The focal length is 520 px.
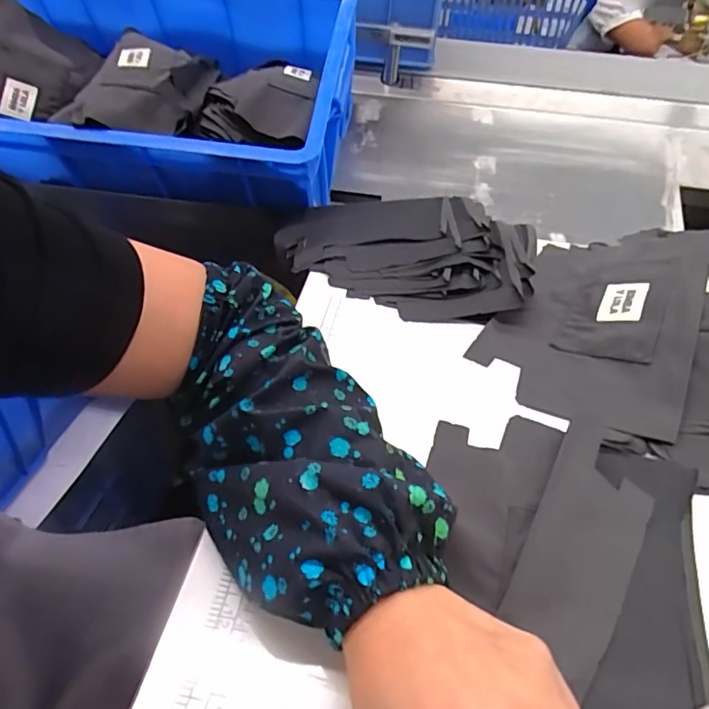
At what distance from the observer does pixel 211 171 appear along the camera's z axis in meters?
0.603

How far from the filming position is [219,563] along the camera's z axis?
29.9cm

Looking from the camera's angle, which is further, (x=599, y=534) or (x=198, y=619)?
(x=599, y=534)

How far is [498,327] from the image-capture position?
0.481 m

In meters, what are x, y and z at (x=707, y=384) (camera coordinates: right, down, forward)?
(0.274, 0.023, 0.406)

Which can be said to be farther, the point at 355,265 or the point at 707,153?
the point at 707,153

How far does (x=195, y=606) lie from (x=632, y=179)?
81.8 cm

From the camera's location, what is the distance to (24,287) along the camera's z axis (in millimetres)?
278

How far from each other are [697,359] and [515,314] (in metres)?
0.148

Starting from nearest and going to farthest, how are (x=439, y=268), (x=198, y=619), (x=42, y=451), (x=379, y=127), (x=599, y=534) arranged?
(x=198, y=619) < (x=599, y=534) < (x=439, y=268) < (x=42, y=451) < (x=379, y=127)

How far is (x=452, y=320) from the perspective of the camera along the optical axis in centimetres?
48.2

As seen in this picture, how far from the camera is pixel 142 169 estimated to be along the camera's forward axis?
2.022 ft

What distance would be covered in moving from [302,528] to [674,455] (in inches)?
10.95

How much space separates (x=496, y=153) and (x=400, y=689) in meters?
0.787

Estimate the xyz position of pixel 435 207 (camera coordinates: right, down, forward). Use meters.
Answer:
(0.095, -0.172, 0.610)

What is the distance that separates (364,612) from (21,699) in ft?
0.760

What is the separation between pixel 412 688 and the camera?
209mm

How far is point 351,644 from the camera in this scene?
23.5 cm

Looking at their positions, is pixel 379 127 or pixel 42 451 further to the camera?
pixel 379 127

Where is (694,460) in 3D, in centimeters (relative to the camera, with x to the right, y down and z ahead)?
(23.7, 7.4, 36.4)

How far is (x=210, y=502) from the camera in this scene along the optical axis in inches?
11.85

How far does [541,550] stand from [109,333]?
0.284 m

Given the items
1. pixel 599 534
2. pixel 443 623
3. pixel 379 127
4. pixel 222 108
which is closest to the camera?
pixel 443 623
